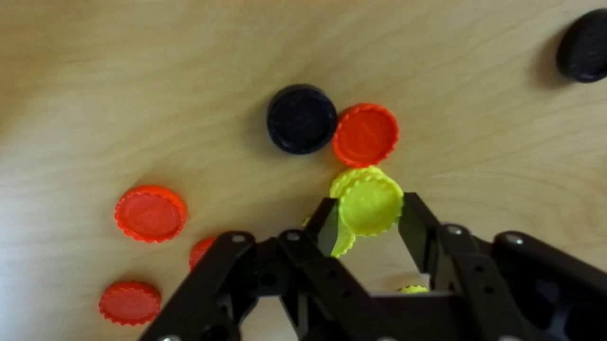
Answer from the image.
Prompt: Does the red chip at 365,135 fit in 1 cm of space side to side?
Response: Nope.

